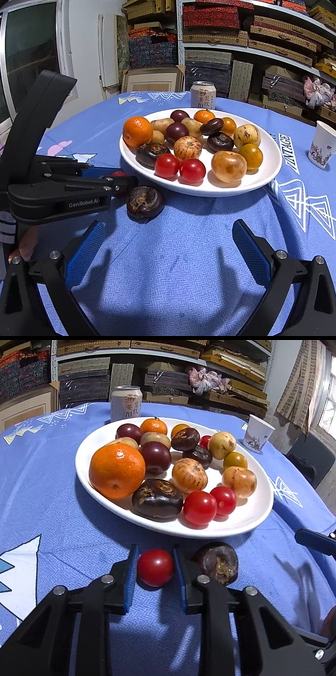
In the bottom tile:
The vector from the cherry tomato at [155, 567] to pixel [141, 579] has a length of 2.3 centimeters.
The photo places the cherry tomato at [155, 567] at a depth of 10.1 centimeters.
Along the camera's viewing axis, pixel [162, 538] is 14.3 centimeters out.
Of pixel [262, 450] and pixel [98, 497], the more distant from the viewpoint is pixel [262, 450].
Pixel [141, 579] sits 11.4 centimeters from the camera.
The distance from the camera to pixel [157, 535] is 14.4 centimeters.
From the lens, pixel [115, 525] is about 14.2 centimeters away.
